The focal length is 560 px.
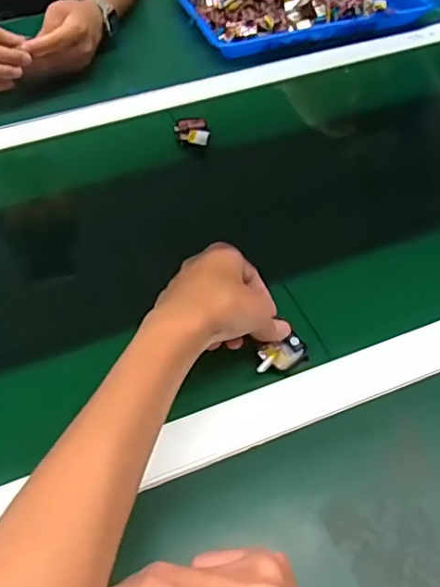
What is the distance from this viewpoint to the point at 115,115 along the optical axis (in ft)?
2.97

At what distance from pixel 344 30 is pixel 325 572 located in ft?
2.28

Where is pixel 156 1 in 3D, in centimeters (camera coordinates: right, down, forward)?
(-10.2, -46.1, 88.8)

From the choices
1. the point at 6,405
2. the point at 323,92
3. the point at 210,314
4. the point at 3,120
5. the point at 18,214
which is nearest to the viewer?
the point at 210,314

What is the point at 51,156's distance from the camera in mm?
939

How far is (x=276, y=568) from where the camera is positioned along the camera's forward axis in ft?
0.88

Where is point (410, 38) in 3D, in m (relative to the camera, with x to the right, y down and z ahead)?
(0.270, -0.361, 0.810)

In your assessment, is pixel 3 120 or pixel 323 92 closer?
pixel 3 120

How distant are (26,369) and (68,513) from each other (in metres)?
0.34

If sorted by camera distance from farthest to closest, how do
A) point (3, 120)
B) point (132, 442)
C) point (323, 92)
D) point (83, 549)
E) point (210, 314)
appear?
point (323, 92) > point (3, 120) > point (210, 314) > point (132, 442) > point (83, 549)

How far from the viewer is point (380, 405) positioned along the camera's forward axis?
413 mm

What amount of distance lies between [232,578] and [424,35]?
78.7cm

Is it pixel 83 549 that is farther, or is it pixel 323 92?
pixel 323 92

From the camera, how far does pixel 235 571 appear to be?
0.869 feet

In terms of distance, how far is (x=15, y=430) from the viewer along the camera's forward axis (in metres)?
0.53

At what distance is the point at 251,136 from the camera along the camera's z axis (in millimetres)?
990

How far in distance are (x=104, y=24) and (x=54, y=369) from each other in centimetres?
47.0

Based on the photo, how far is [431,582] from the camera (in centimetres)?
34.6

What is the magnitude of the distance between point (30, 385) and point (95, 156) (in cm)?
52.1

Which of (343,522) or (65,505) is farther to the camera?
(343,522)

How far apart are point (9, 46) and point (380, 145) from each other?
90.1cm

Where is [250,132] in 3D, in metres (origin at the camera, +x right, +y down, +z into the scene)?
(0.053, -0.281, 0.987)

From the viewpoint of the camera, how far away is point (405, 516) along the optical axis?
372 millimetres
